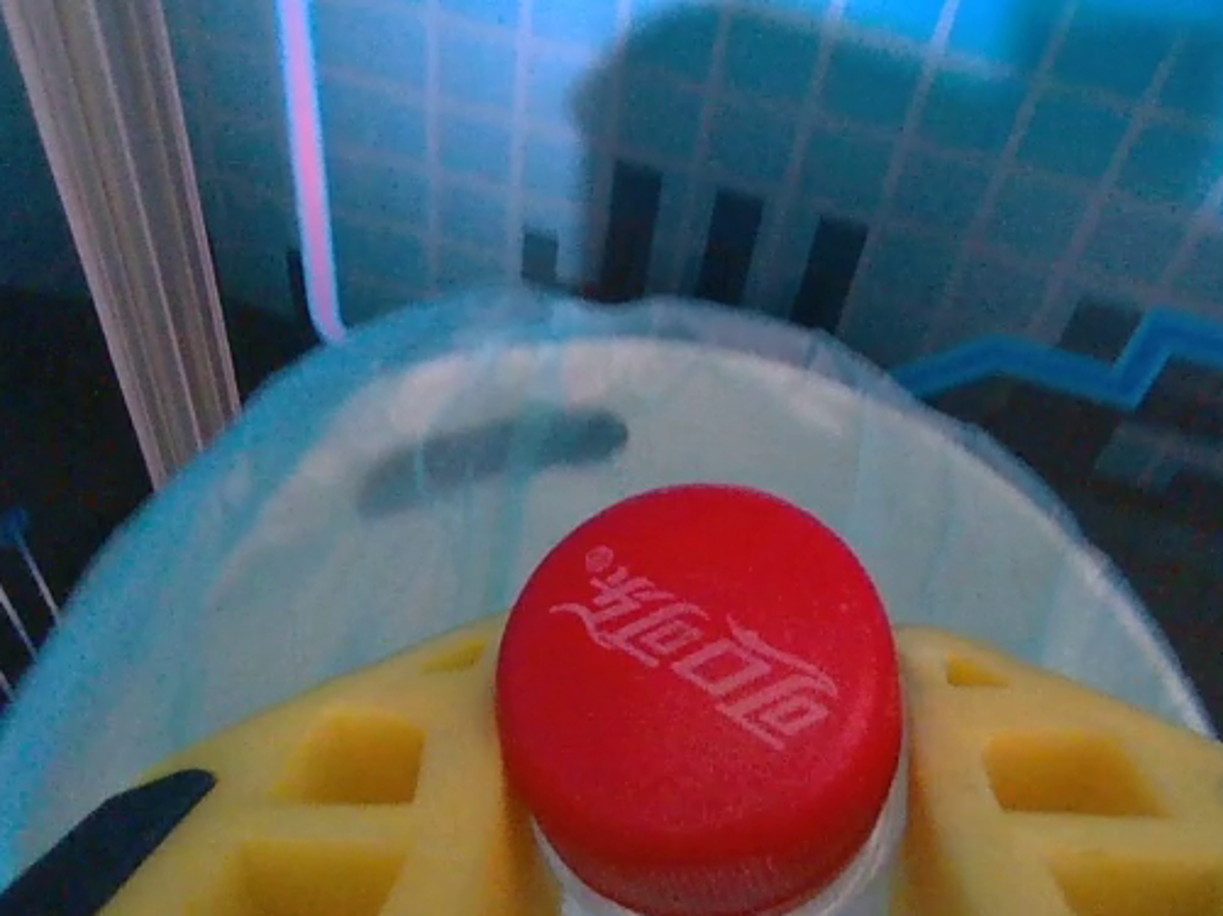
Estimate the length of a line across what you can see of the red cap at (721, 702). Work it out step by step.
Actual size ≈ 2.8 cm
Edge pixels: (496, 702), (899, 702)
Size in pixels = 899 - 496 = 403 px
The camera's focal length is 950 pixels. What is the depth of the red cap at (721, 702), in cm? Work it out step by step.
Distance from the camera = focal length × actual size / size in pixels = 950 × 2.8 / 403 = 6.6 cm
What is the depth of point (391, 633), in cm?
30.6
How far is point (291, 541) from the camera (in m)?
0.244
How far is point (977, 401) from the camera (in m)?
0.420
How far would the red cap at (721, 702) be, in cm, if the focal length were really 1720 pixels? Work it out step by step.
Distance from the camera = focal length × actual size / size in pixels = 1720 × 2.8 / 403 = 12.0 cm
